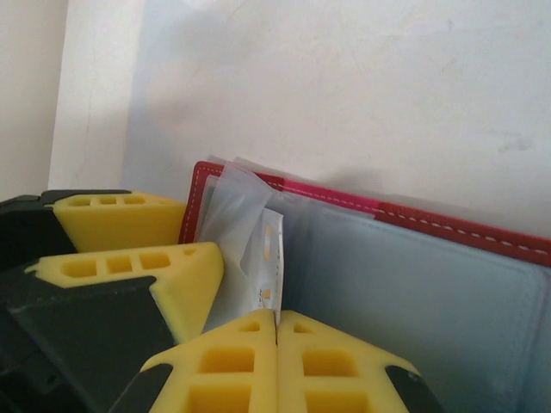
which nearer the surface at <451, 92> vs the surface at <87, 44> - The surface at <451, 92>
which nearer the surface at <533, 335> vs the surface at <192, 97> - The surface at <533, 335>
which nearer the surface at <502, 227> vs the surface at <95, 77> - The surface at <502, 227>
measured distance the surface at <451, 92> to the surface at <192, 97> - 139 mm
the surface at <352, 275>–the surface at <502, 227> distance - 41 mm
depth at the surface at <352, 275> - 100 mm
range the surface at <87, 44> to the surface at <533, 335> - 469 mm
